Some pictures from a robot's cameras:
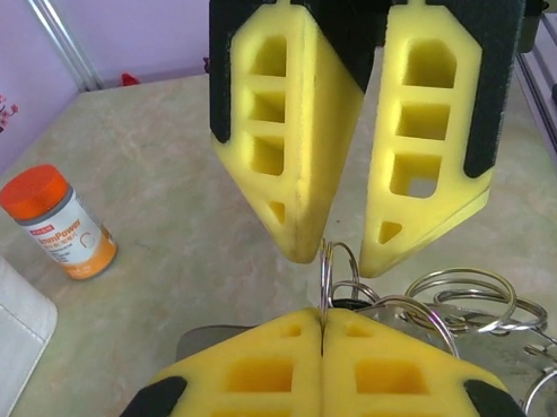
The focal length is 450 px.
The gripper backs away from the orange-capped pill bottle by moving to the right.
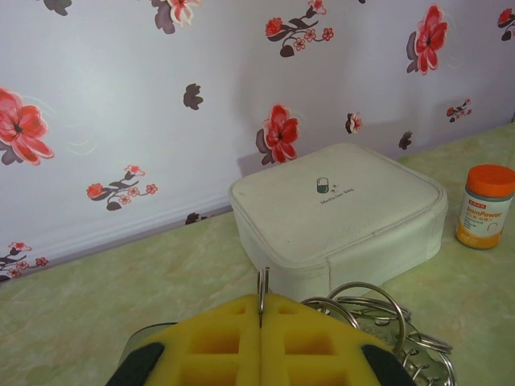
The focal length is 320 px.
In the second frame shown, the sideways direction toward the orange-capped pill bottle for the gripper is right.
